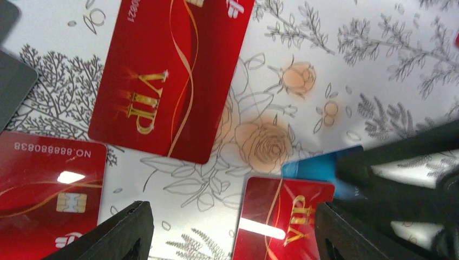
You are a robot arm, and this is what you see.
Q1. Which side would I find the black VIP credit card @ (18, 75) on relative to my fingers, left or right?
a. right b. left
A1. b

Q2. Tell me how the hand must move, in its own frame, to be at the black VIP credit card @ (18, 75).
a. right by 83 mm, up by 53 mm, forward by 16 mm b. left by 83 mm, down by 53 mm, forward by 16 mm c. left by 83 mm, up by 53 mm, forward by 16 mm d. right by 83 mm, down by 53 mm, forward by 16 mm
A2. c

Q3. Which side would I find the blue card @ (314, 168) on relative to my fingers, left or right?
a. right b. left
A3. a

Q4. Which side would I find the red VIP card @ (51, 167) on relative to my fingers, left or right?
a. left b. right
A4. a

